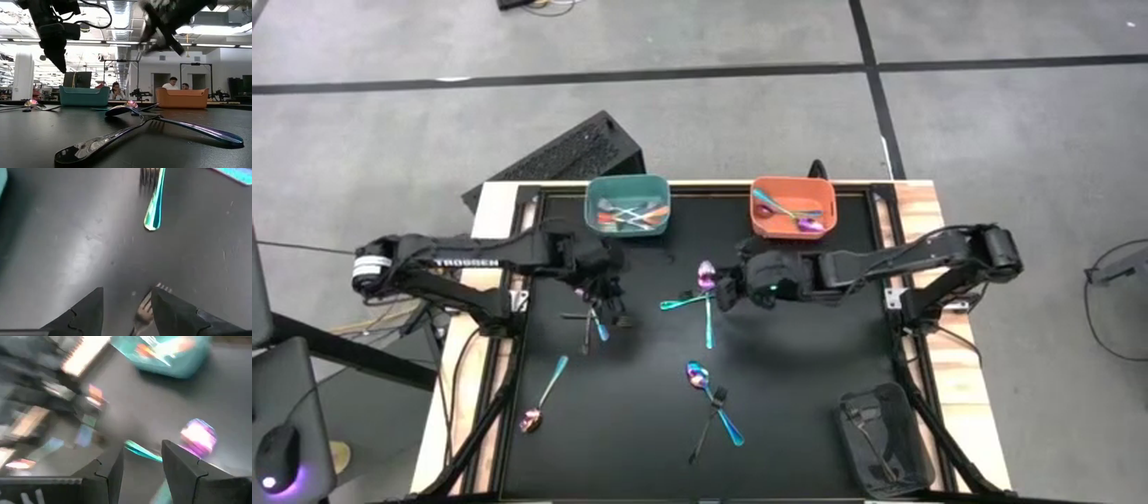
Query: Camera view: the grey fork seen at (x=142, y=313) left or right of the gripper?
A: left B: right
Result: B: right
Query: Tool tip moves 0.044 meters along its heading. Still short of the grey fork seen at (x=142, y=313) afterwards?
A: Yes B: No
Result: A: Yes
